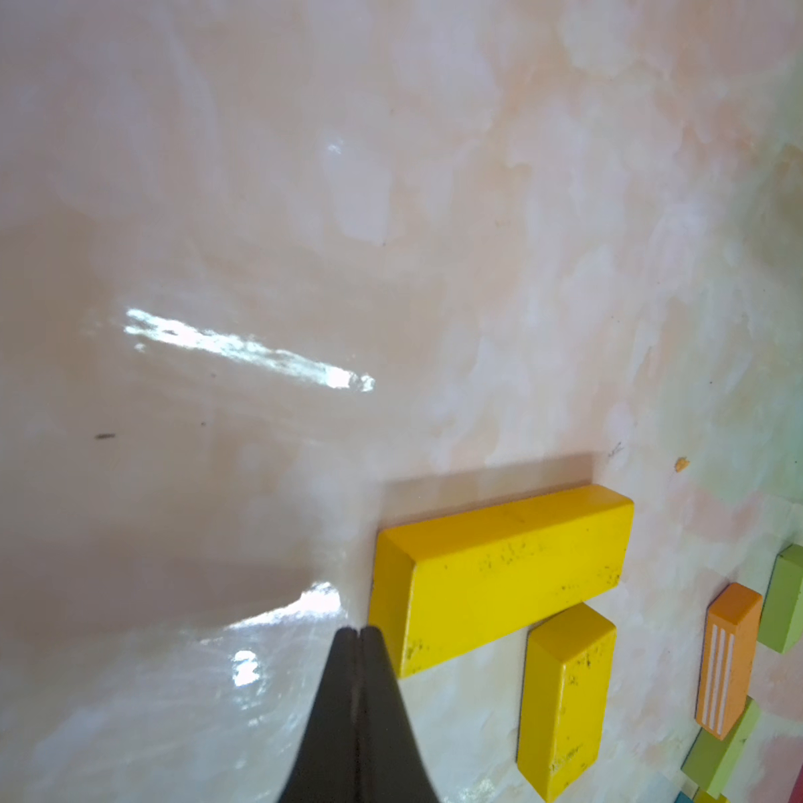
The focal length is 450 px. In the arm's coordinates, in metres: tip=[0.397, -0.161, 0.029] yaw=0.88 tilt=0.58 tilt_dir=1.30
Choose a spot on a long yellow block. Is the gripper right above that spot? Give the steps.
Long yellow block: at (502, 571)
Spot straight below the gripper: (329, 606)
Gap right in the picture ~ 0.042 m
Gap up in the picture ~ 0.002 m
Picture right, in the arm's axes = (cos(yaw), sin(yaw)) = (cos(0.88), sin(0.88)) = (0.637, 0.771)
Picture up, in the arm's axes = (-sin(yaw), cos(yaw)) = (-0.771, 0.637)
Move = gap right * picture right + gap up * picture up = 0.042 * (0.637, 0.771) + 0.002 * (-0.771, 0.637) = (0.025, 0.034) m
Goal = tip + move = (0.397, -0.161) + (0.025, 0.034) = (0.422, -0.127) m
Length of the move = sqrt(0.025**2 + 0.034**2) = 0.042 m
Lined up (within 0.02 m)? 0.042 >= 0.02, so no
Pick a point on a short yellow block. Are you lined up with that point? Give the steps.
Short yellow block: at (565, 696)
Spot straight below the gripper: (329, 606)
Gap right in the picture ~ 0.078 m
Gap up in the picture ~ -0.055 m
Picture right, in the arm's axes = (cos(yaw), sin(yaw)) = (cos(0.88), sin(0.88)) = (0.637, 0.771)
Picture up, in the arm's axes = (-sin(yaw), cos(yaw)) = (-0.771, 0.637)
Move = gap right * picture right + gap up * picture up = 0.078 * (0.637, 0.771) + (-0.055) * (-0.771, 0.637) = (0.092, 0.025) m
Goal = tip + move = (0.397, -0.161) + (0.092, 0.025) = (0.489, -0.136) m
Length of the move = sqrt(0.092**2 + 0.025**2) = 0.095 m
Lined up (within 0.02 m)? 0.095 >= 0.02, so no
